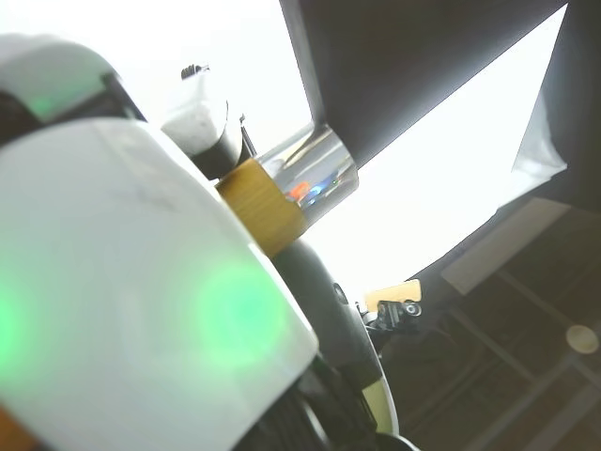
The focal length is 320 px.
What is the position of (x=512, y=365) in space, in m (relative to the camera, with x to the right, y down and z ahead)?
(1.208, 0.677, 1.833)

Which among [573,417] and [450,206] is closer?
[450,206]

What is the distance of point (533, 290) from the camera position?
1.94m

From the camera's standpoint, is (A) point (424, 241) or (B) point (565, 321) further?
(B) point (565, 321)

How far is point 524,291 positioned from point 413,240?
5.814 feet

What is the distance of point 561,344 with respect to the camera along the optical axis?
178.7 centimetres

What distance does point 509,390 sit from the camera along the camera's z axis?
1786mm

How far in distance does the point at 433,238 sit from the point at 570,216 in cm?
199.0

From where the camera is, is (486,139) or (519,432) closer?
(486,139)

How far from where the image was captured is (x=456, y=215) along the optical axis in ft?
2.11

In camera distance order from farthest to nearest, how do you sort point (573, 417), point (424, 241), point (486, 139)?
point (573, 417) → point (424, 241) → point (486, 139)

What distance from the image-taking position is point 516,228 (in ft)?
6.77

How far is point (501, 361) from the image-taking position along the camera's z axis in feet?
6.11

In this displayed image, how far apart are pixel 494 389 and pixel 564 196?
1519 millimetres

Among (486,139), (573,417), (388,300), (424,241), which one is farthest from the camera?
(573,417)

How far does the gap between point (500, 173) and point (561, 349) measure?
5.807 feet

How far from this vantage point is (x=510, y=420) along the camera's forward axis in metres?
1.73

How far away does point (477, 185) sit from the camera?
1.951 feet

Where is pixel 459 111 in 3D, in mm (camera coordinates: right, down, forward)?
(212, -204, 440)

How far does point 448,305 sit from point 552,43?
6.155 ft

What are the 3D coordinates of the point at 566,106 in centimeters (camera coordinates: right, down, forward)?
(44.2, -25.4, 52.3)

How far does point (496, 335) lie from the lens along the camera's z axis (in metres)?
1.92

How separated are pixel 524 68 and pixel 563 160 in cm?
31.3
